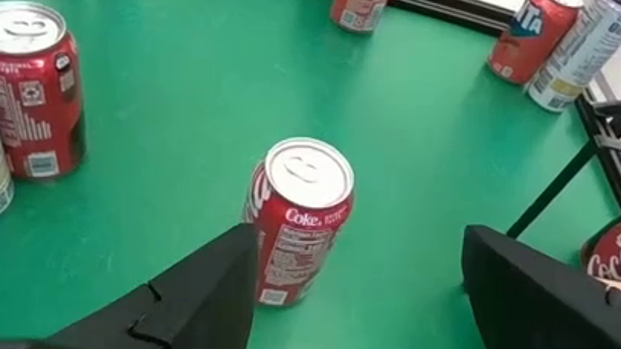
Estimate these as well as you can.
1. Is the red Coke can within 3.7 cm of the gripper's line of approach? Answer yes or no.
no
2. Distance from the jaw tips to the red Coke can along the approach axis in cm? No need to be exact. Digits only.
16
